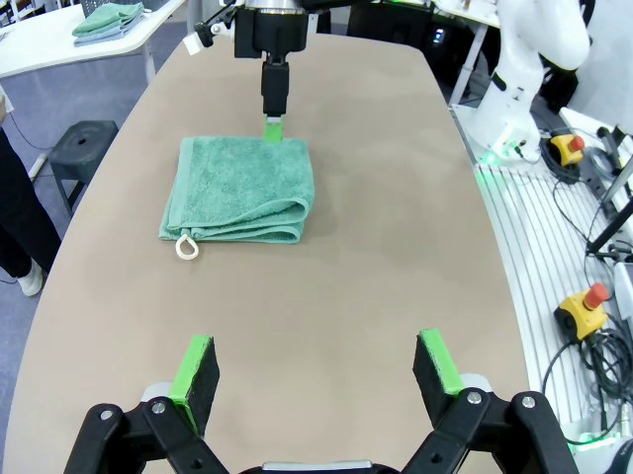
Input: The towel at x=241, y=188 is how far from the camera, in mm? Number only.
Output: 474
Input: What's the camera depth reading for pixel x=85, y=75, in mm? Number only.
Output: 2253
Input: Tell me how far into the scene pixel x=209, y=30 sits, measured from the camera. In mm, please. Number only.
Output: 377
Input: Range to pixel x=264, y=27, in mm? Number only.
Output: 366
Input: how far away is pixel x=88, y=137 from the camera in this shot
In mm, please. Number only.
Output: 1188
